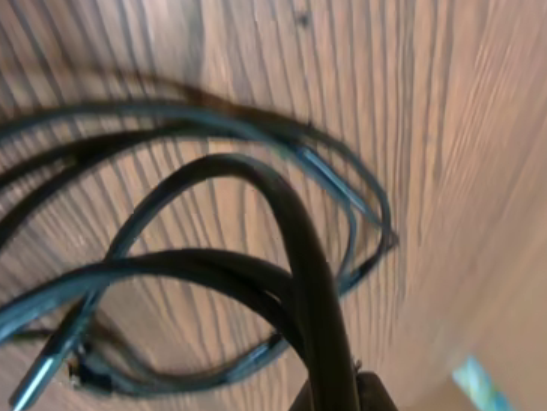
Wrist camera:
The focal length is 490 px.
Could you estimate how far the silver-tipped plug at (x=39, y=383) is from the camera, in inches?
9
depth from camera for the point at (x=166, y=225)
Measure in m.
0.19
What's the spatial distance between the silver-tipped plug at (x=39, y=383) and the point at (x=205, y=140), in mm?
127
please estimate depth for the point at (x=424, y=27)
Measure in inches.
7
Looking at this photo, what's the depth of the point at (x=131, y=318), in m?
0.23
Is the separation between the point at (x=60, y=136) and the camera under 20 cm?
yes
